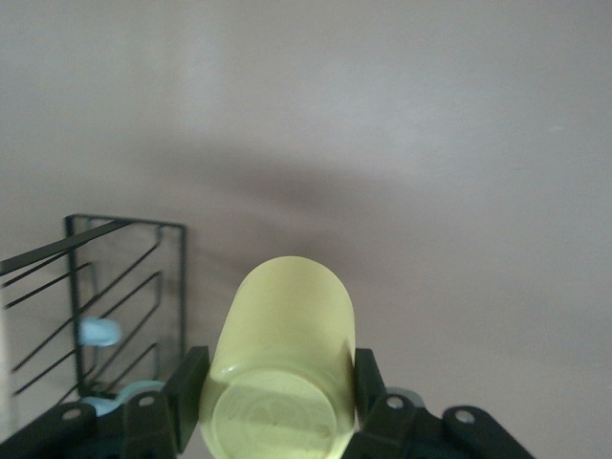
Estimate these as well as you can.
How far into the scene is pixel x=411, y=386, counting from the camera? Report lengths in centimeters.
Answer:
42.0
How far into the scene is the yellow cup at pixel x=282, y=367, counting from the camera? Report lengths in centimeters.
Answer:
11.7
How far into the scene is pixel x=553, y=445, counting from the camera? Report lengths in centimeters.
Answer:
42.5
